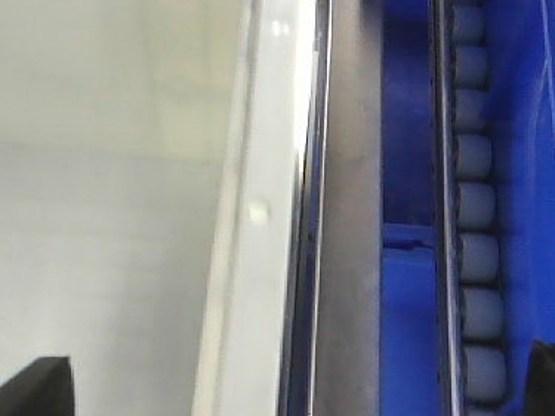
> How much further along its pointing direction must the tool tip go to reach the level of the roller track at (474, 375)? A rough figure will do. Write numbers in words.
twenty-five centimetres
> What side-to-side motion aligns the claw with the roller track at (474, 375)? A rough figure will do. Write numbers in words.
right ten centimetres
